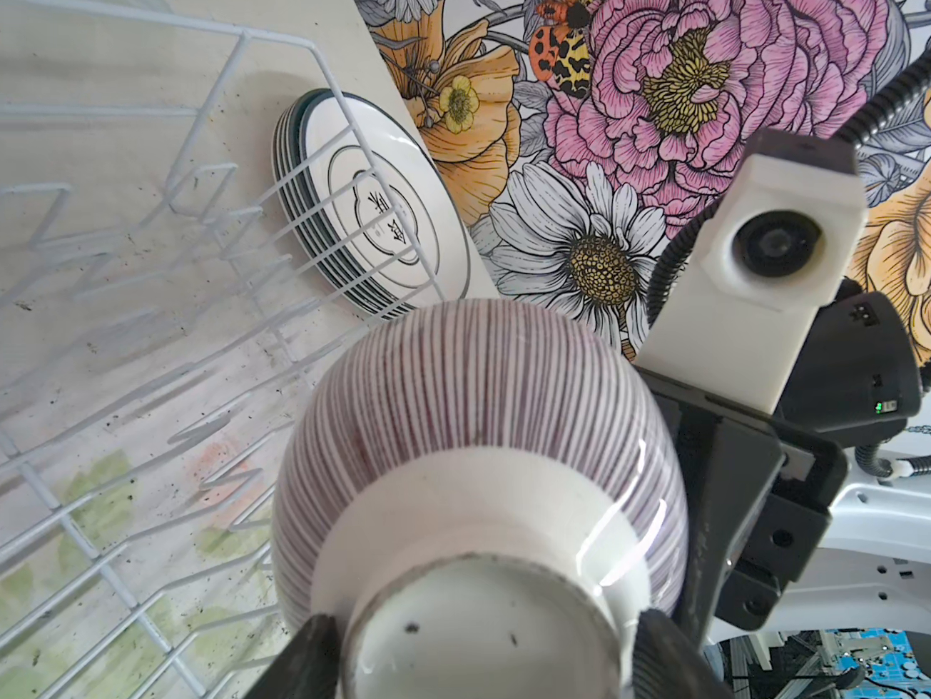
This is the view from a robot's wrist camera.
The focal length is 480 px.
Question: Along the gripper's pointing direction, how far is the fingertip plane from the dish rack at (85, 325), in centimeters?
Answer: 17.3 cm

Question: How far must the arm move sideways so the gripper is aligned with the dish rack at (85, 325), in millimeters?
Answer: 205 mm left

